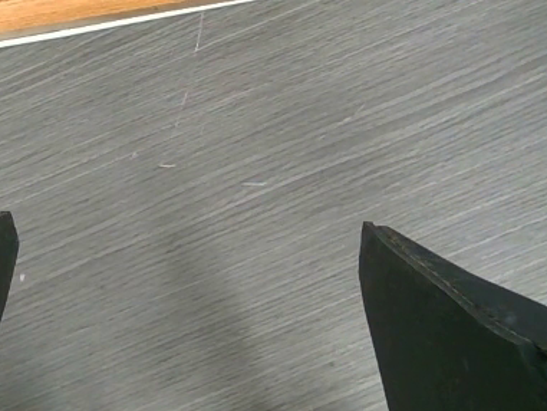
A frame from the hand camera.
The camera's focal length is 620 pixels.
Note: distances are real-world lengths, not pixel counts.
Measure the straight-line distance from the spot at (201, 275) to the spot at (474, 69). In the real scene, the spot at (201, 275) and the spot at (474, 69) are separated by 18.0 cm, point to point.
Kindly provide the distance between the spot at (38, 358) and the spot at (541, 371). The 3D distance between the spot at (38, 358) and the spot at (541, 371) comes to 27.8 cm.
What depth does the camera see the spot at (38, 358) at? The camera sees the spot at (38, 358) at a depth of 30.5 cm.
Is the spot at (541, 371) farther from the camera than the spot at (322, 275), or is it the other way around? In this photo, of the spot at (541, 371) and the spot at (322, 275), the more distant one is the spot at (322, 275).
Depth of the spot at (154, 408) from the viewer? Looking through the camera, the spot at (154, 408) is about 30.1 cm away.
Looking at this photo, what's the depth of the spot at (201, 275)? The range from the camera to the spot at (201, 275) is 31.5 cm.
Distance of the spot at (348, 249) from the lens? The spot at (348, 249) has a depth from the camera of 31.8 cm.
